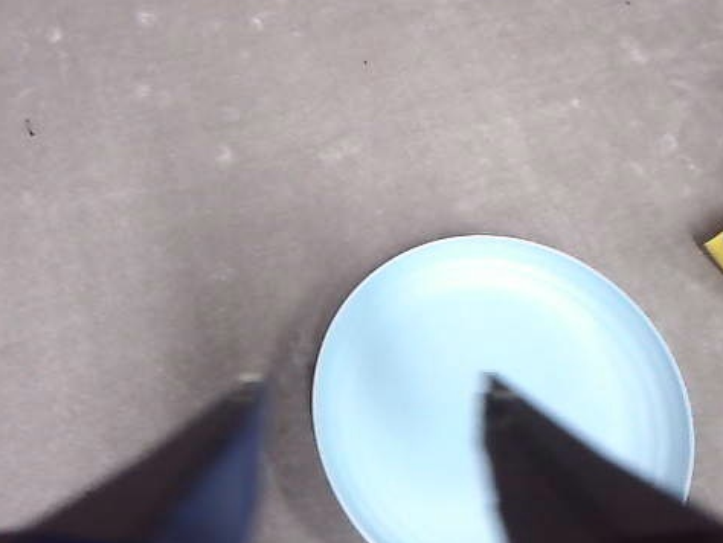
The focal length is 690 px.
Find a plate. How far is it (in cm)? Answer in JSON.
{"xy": [458, 308], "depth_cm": 41.5}
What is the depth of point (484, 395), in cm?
39.4
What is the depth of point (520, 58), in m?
0.530
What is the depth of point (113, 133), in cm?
47.2
